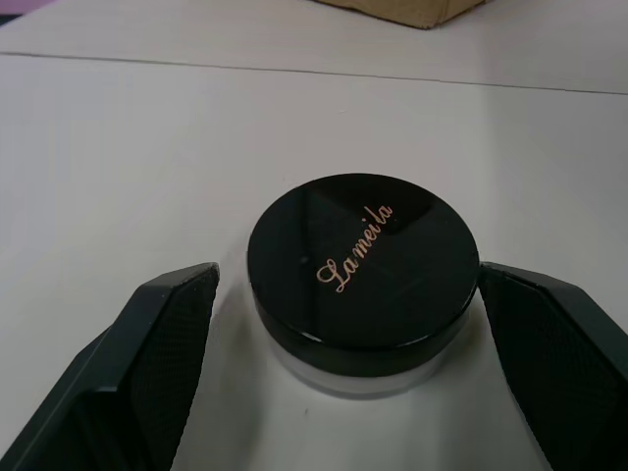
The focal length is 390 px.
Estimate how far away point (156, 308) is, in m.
0.07
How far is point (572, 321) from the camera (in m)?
0.06
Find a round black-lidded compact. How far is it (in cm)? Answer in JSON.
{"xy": [365, 262], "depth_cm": 8.3}
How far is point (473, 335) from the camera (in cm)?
10.0
